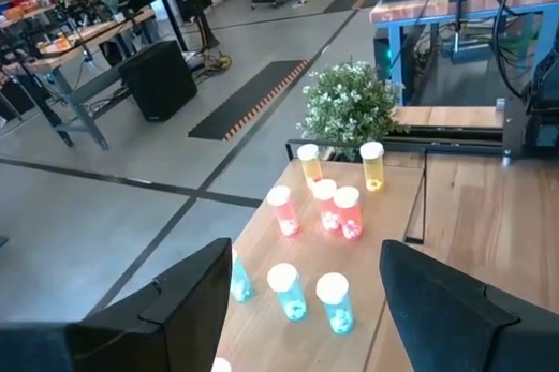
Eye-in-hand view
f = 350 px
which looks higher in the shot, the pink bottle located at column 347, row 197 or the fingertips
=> the pink bottle located at column 347, row 197
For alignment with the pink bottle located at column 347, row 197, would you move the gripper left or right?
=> right
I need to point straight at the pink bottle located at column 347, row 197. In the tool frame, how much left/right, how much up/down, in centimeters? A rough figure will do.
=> right 6; down 7
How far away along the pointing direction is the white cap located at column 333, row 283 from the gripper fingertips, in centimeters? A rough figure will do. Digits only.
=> 15
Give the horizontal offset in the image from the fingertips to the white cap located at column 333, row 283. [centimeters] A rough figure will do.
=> right 3
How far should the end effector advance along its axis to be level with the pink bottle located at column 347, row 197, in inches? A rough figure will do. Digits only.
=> 10
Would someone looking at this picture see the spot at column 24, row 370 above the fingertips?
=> no
